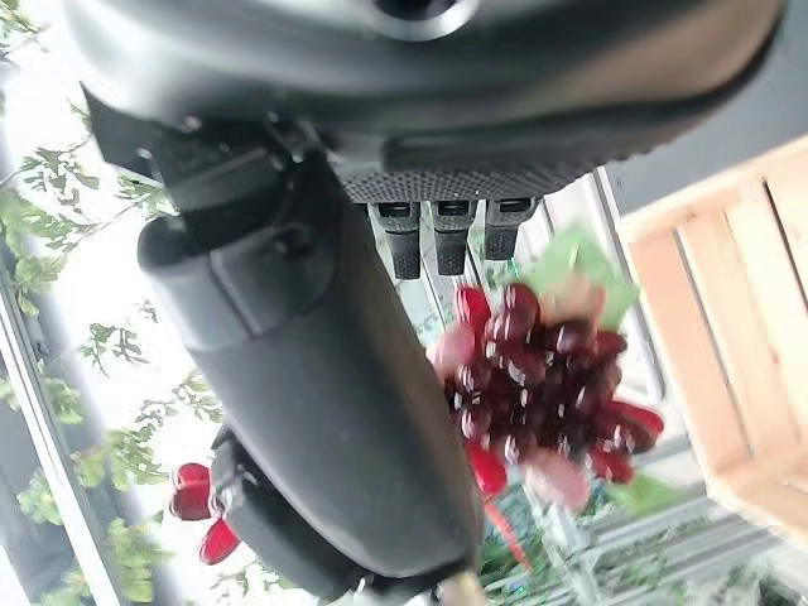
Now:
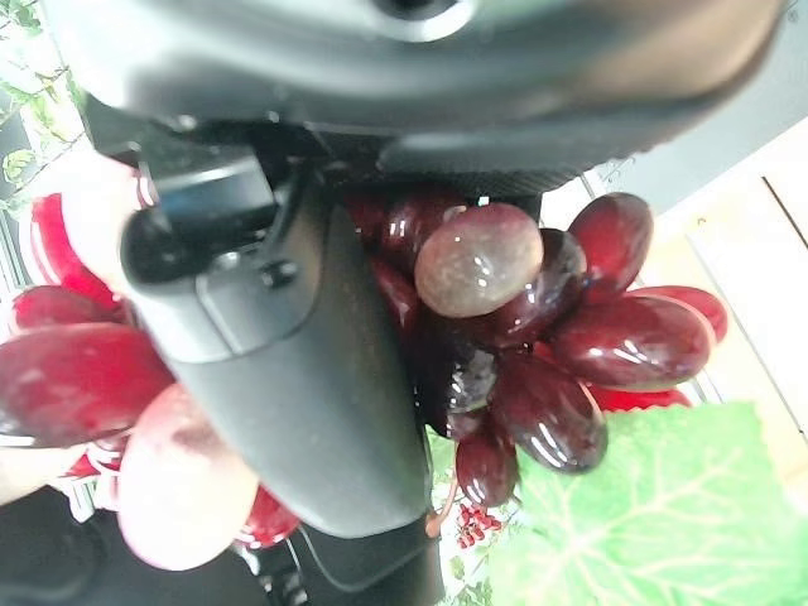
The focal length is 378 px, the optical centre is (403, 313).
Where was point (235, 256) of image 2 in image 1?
moved
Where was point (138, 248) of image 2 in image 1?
on the gripper
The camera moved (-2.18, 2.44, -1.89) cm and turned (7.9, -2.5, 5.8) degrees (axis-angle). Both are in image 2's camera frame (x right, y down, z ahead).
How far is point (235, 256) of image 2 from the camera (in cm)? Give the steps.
Same point in image 1: it moved, so can't triangulate
Depth ~ 4.9 cm
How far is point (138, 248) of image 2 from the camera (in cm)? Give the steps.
Same point in image 1: it moves with the camera, so can't triangulate
Depth ~ 5.1 cm
